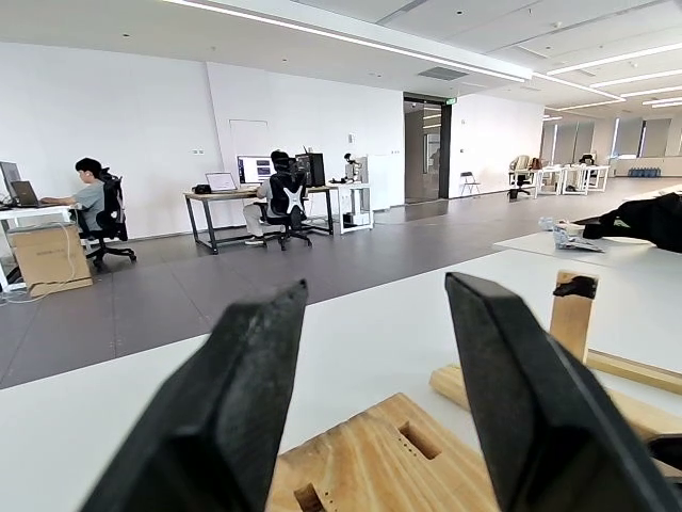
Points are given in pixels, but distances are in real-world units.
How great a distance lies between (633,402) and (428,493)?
21.3cm

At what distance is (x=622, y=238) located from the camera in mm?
888

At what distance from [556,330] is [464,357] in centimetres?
24.2

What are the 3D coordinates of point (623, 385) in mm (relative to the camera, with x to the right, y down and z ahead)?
(263, 111, 316)

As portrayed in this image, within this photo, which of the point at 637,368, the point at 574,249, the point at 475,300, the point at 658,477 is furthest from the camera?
the point at 574,249

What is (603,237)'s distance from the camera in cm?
87.3

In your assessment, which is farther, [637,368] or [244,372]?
[637,368]

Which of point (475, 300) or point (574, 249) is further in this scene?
point (574, 249)

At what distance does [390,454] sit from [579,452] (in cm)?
19.2

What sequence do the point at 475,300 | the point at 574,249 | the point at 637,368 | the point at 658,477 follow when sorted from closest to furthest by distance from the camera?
the point at 658,477
the point at 475,300
the point at 637,368
the point at 574,249

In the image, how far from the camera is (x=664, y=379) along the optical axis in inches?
12.08

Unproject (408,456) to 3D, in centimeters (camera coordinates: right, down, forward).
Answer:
(3.4, 12.2, 21.5)

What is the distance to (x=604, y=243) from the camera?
2.816 ft

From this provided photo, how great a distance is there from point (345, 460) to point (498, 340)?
0.628 ft

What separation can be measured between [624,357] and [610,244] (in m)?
0.621

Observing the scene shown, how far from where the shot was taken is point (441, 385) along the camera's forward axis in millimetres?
315

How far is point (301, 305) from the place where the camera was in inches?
3.63

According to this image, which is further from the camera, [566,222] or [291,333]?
[566,222]

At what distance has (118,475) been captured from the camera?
0.048 metres

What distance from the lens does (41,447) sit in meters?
0.273

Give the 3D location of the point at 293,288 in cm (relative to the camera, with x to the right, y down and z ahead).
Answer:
(-1.7, 0.4, 8.8)

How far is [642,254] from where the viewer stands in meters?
0.780

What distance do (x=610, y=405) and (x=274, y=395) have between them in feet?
0.208
